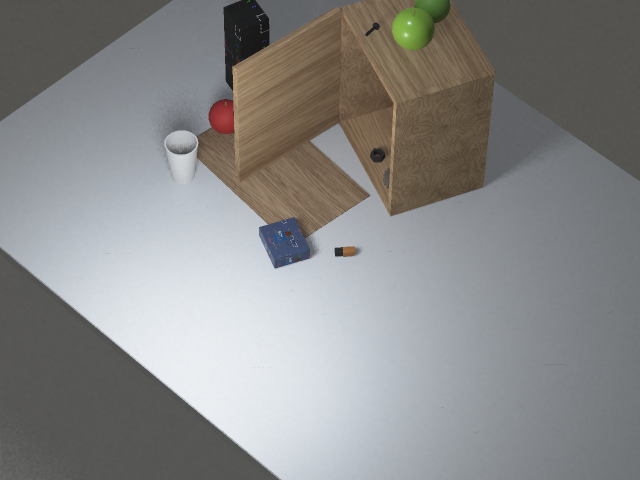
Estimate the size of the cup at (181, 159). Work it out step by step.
Actual size ≈ 10.7 cm
Edge pixels: (181, 130), (181, 183)
Apparent size = 183 - 130 = 53 px
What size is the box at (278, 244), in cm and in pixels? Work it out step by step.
Actual size ≈ 7.8 cm
Edge pixels: (265, 248), (303, 237)
Apparent size = sqrt((303 - 265)^2 + (248 - 237)^2) = 40 px
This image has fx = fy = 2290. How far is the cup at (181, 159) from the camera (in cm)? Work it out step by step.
Depth = focal length * actual size / apparent size = 2290 * 10.7 / 53 = 462.3 cm
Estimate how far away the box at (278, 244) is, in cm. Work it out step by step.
Depth = focal length * actual size / apparent size = 2290 * 7.8 / 40 = 446.6 cm
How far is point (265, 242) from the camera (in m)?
4.446
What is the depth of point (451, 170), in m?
4.486
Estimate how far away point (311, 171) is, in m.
4.591
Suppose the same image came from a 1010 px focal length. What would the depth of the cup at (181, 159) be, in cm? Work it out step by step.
Depth = focal length * actual size / apparent size = 1010 * 10.7 / 53 = 203.9 cm
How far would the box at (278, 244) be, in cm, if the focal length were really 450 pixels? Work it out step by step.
Depth = focal length * actual size / apparent size = 450 * 7.8 / 40 = 87.8 cm
